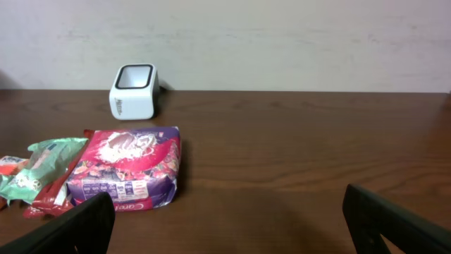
Query: How far in the gripper's pointing direction does the green packet lie beyond the fingertips? (Unit: centimetres)
Result: 21.0 cm.
Query: How far in the gripper's pointing direction does the white barcode scanner lie beyond the fingertips? (Unit: centimetres)
Result: 38.0 cm.
Query: Looking at this frame, should the TCP go left to align with the white barcode scanner? Reply YES or NO.
Result: YES.
